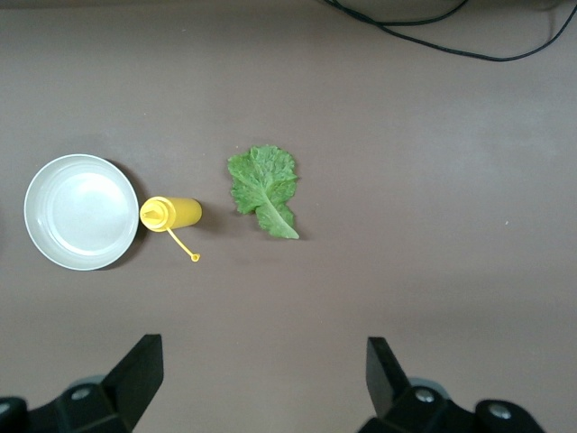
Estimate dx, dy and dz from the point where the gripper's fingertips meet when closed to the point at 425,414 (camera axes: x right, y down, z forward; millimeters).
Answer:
(48, -5, -68)

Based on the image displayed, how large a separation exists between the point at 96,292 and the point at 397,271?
0.534 m

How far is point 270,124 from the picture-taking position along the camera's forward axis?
595 mm

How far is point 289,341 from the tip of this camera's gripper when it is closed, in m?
0.481

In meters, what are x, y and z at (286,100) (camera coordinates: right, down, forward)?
(-0.008, -0.199, 0.592)

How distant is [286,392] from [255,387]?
5.6cm

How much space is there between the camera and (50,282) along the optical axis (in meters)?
0.623

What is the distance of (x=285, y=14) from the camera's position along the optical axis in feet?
1.914

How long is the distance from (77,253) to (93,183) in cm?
12.7

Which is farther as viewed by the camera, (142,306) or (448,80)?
(142,306)

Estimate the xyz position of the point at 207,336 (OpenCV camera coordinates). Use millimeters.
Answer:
(-148, 211, 621)

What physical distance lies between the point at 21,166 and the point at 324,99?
0.546m

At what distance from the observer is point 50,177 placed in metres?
0.594

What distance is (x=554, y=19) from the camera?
574 mm

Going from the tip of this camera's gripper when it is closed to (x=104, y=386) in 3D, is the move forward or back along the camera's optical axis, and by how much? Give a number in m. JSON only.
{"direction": "back", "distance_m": 0.050}

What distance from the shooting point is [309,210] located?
0.602 meters

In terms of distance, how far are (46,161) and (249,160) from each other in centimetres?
36.2

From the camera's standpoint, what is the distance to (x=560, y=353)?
0.604 m

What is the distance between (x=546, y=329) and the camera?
1.976ft

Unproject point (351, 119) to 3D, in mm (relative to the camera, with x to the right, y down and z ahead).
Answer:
(102, -167, 591)

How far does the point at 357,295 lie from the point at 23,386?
2.071ft

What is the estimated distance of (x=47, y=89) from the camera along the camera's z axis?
0.603 meters

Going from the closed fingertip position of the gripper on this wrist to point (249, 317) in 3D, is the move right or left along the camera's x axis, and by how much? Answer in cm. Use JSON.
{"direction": "left", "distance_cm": 6.3}
